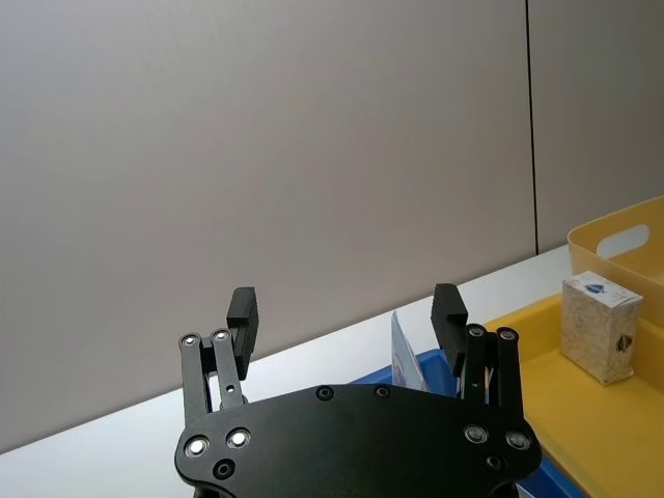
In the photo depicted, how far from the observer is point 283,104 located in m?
0.481

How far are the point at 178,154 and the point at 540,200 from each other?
549 millimetres

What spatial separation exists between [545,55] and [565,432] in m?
0.474

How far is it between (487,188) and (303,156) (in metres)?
0.302

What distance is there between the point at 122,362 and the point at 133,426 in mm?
81

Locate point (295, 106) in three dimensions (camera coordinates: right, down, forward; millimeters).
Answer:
(-43, -171, 485)

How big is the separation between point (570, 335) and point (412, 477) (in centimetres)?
42.5

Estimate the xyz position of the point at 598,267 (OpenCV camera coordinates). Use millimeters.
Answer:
(284, 18, 431)

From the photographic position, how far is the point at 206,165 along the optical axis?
1.556 feet

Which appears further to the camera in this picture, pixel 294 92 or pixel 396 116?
pixel 396 116

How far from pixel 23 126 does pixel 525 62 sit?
60.9 cm

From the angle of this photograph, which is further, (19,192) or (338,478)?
(19,192)

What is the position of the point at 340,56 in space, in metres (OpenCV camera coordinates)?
(0.012, -0.229, 0.480)

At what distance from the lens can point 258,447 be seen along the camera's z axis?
106 millimetres

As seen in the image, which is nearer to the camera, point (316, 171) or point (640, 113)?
point (316, 171)

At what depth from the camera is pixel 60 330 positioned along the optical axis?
48.0 centimetres

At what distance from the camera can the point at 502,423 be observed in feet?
0.366

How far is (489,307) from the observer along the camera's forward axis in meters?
0.605

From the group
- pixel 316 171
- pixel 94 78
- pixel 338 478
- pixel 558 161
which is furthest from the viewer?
pixel 558 161

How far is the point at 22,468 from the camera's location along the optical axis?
47.7cm

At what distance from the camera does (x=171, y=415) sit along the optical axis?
522 mm

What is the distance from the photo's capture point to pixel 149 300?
50.5cm

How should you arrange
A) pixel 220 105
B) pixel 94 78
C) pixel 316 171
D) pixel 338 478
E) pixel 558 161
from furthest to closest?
1. pixel 558 161
2. pixel 316 171
3. pixel 220 105
4. pixel 94 78
5. pixel 338 478
